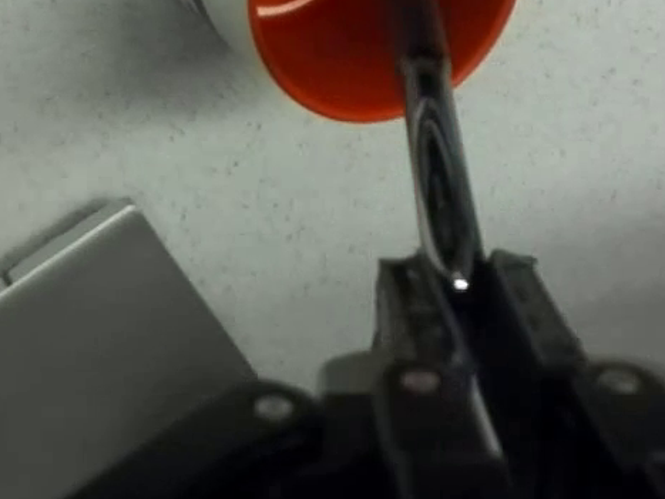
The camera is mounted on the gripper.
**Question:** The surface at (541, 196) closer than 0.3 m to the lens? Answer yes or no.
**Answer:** no

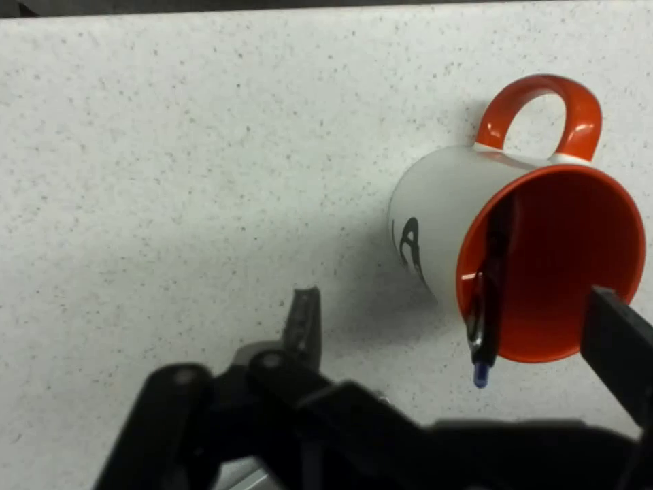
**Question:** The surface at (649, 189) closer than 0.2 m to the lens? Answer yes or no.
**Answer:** no

